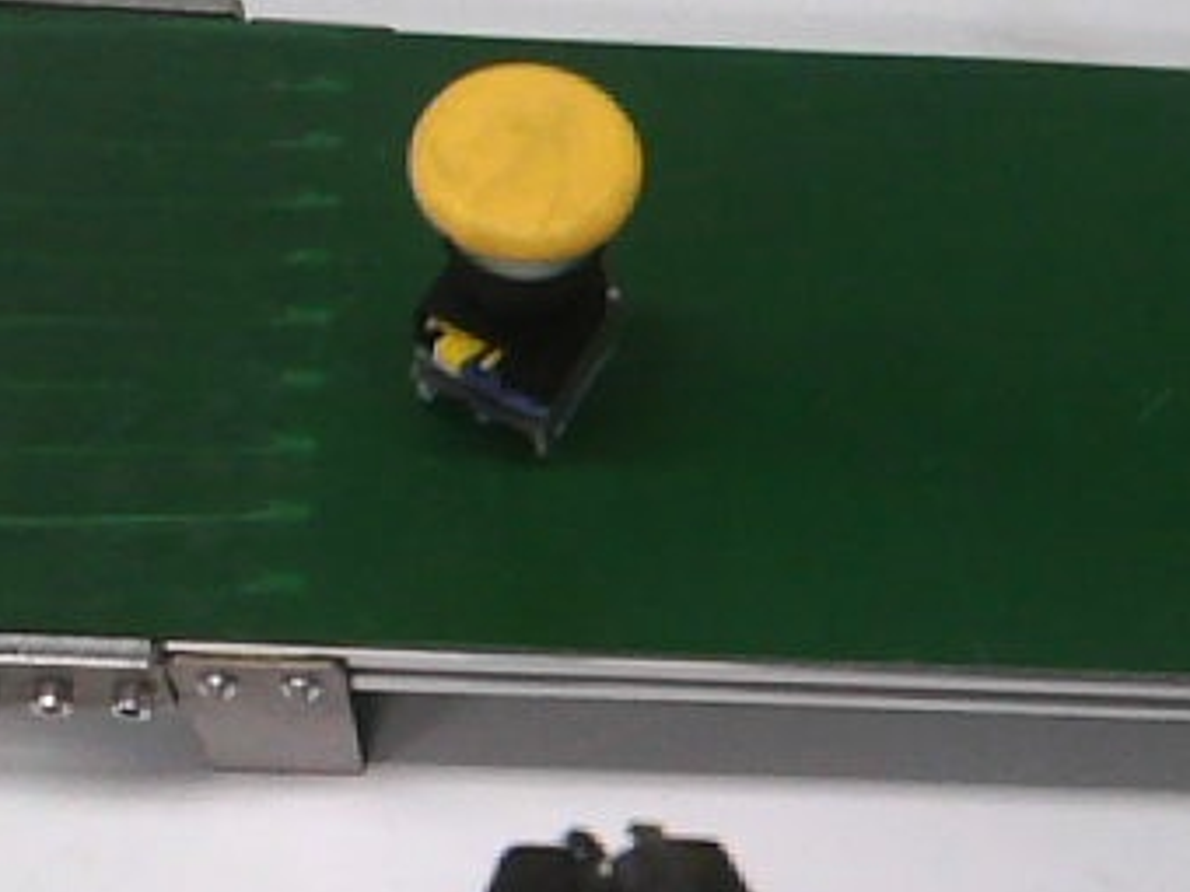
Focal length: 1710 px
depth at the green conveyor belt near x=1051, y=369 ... 14.0 inches
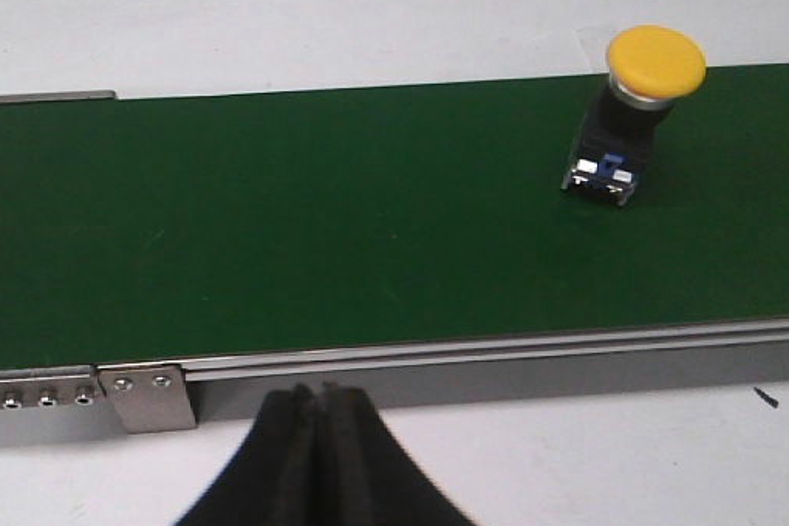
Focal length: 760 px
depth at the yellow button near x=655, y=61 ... 12.4 inches
